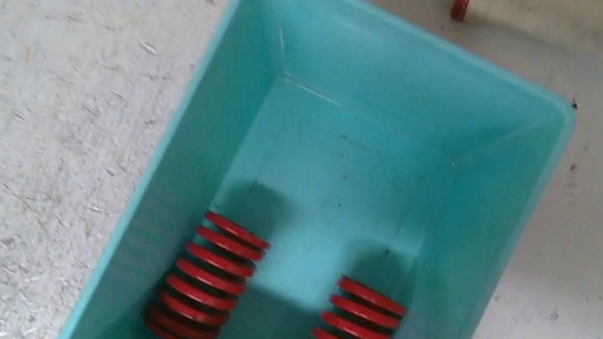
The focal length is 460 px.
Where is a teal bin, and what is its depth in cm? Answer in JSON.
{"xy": [273, 80], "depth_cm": 19.9}
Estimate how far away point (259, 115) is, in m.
0.20
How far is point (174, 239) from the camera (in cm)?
17.4
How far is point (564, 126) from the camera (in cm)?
13.6
